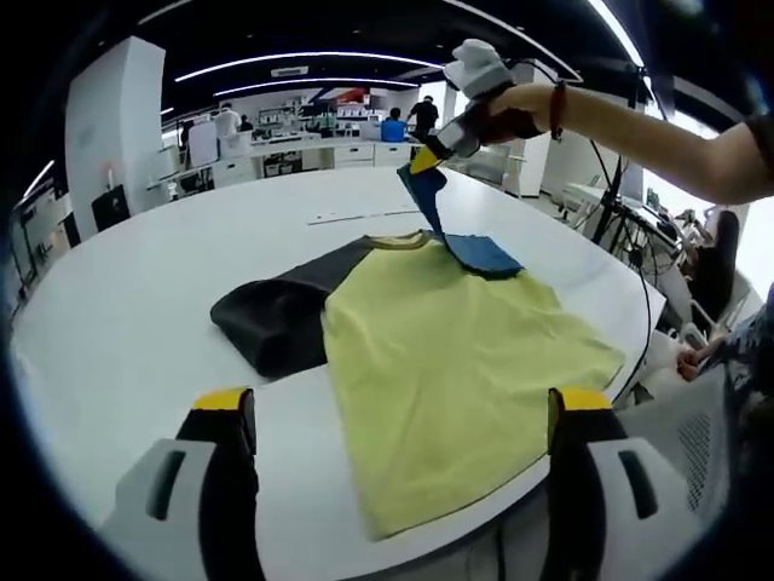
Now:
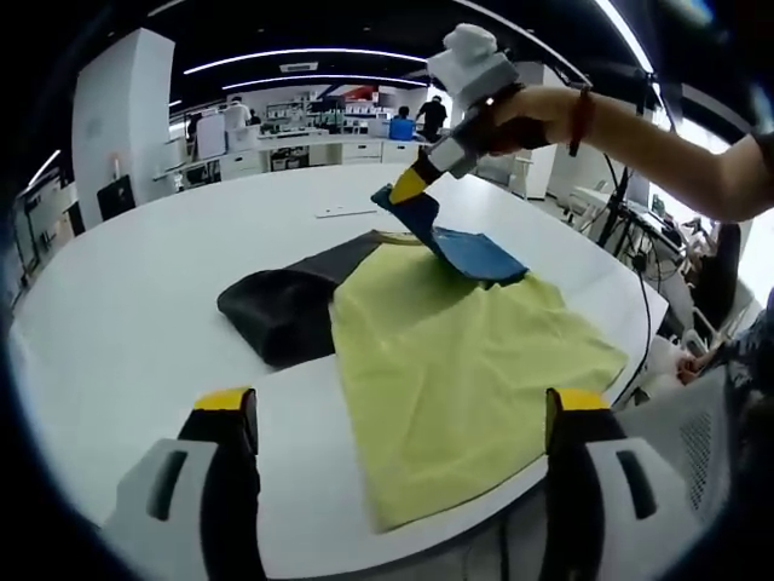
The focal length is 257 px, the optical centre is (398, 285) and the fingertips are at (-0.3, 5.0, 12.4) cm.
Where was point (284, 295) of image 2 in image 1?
[276, 306]
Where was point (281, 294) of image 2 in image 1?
[272, 305]
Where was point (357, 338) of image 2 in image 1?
[349, 346]
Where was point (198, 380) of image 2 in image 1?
[194, 392]
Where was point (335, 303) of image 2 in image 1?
[327, 312]
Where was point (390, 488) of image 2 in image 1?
[383, 497]
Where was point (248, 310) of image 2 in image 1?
[241, 322]
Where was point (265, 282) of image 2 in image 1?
[256, 293]
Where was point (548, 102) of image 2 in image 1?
[533, 95]
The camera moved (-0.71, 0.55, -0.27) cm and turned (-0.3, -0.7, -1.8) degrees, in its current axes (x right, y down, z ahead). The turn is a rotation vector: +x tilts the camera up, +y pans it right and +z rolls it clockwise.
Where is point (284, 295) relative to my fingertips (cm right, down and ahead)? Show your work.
Same point in image 1: (276, 306)
Lens distortion: small
Without the rotation = (276, 306) rotated by (0.3, 0.7, 1.8) degrees = (279, 301)
Disparity in y = 301 − 295 = 6 px, too small to triangulate
Estimated depth ≈ 29.2 cm
Right of the camera ≈ -13.9 cm
Down from the camera ≈ 1.3 cm
From the fingertips = (right, down, depth) − fingertips = (-13.9, 1.3, 29.2) − (-0.3, 5.0, 12.4) = (-13.6, -3.7, 16.8) cm
Between the fingers? no
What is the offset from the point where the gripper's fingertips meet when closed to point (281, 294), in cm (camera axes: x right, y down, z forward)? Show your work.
Same point in image 1: (272, 305)
Lens distortion: small
Without the rotation = (272, 305) rotated by (0.3, 0.7, 1.8) degrees = (275, 300)
Disparity in x = 275 − 281 = -6 px, too small to triangulate
Estimated depth ≈ 29.3 cm
Right of the camera ≈ -14.5 cm
Down from the camera ≈ 1.1 cm
From the fingertips = (right, down, depth) − fingertips = (-14.5, 1.1, 29.3) − (-0.3, 5.0, 12.4) = (-14.2, -3.9, 16.9) cm
Between the fingers? no
